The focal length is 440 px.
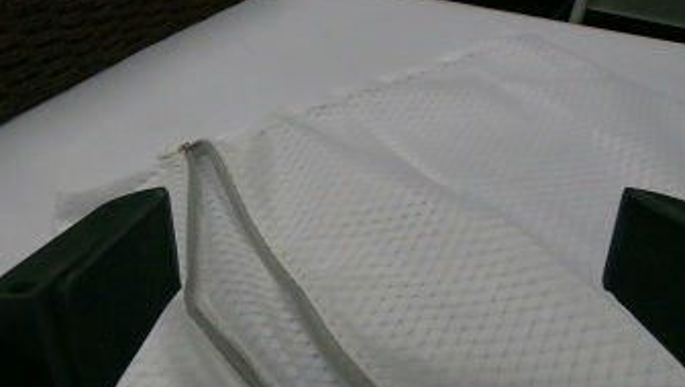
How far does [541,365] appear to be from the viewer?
0.170m

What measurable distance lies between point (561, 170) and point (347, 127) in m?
0.133

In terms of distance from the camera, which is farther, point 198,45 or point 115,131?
point 198,45

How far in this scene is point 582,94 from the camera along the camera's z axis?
1.004 feet

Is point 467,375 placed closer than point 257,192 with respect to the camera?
Yes

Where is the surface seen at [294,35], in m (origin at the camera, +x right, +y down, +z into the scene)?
(-0.044, -0.147, 0.409)

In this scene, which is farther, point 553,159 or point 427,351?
point 553,159

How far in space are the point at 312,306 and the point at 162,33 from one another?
0.328 meters

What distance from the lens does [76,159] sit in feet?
0.940

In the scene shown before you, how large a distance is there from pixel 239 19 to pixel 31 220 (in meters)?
0.281

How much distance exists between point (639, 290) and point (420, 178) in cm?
16.6

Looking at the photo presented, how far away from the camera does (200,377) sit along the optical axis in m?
0.175

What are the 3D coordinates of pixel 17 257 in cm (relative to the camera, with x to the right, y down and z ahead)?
(-16.6, 3.3, 22.8)

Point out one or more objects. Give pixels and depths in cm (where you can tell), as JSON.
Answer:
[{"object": "white mesh bag", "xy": [488, 145]}, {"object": "brown wicker basket", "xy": [41, 23], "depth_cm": 31.8}]

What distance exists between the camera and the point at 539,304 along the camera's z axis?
0.620ft

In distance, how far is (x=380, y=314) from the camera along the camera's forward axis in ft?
0.622

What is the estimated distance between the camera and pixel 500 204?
0.771 feet

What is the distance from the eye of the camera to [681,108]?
28.9 centimetres
